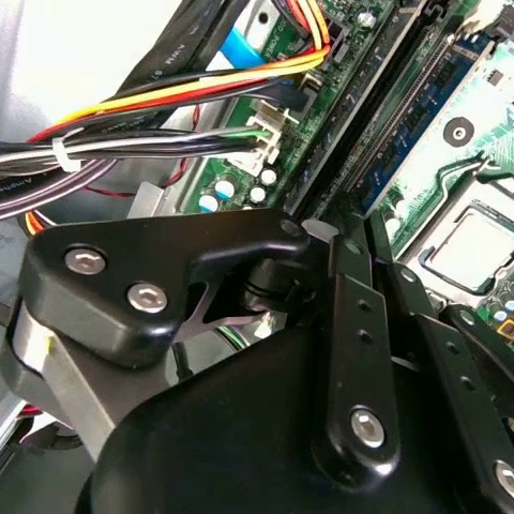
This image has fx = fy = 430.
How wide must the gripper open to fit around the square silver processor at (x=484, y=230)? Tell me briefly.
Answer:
Around 5 cm across.
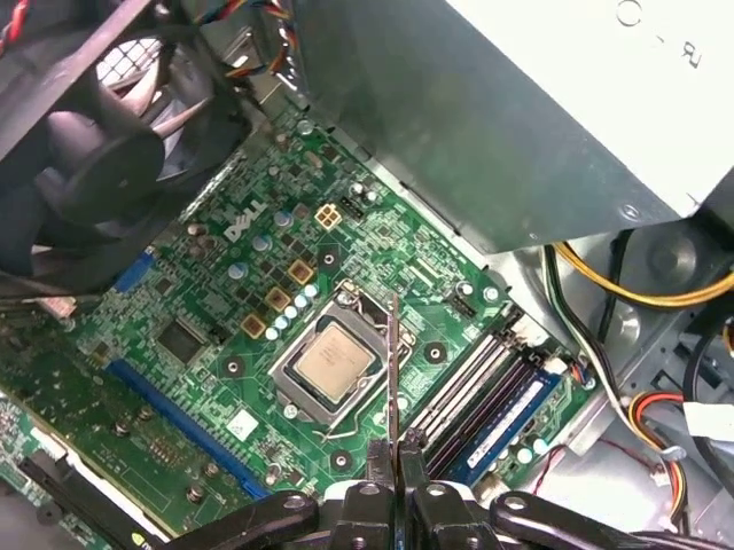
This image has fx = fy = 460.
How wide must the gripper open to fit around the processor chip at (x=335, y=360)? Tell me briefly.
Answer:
Around 3 cm across.
